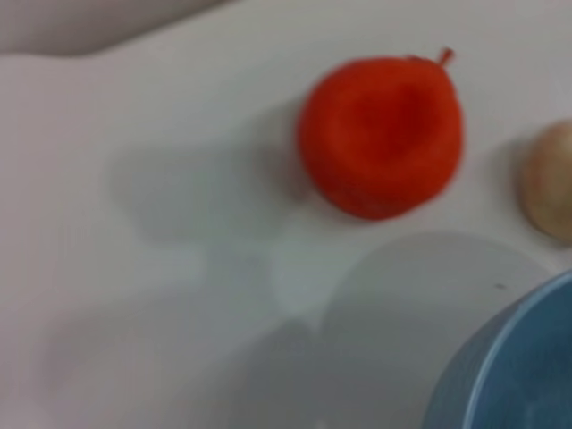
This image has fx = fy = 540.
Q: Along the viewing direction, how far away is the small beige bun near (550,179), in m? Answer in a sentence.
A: The depth of the small beige bun near (550,179) is 0.278 m.
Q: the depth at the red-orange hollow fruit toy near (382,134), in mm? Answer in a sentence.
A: The z-distance from the camera to the red-orange hollow fruit toy near (382,134) is 255 mm.
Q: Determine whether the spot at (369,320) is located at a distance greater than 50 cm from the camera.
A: no
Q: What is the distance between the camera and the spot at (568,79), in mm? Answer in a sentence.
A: In this image, the depth of the spot at (568,79) is roughly 330 mm.
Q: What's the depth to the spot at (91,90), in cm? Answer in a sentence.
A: The camera is separated from the spot at (91,90) by 30.2 cm.
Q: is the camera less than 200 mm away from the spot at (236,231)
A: no
